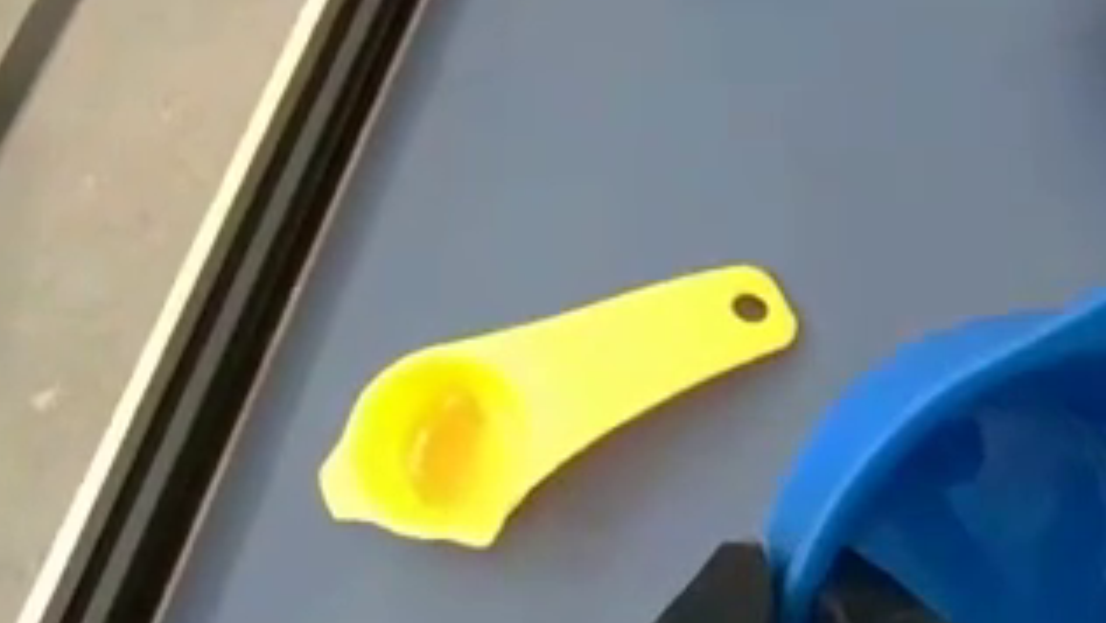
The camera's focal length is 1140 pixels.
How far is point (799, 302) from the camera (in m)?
0.322
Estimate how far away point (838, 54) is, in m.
0.349
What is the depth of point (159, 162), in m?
1.517
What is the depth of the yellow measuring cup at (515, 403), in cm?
31.3
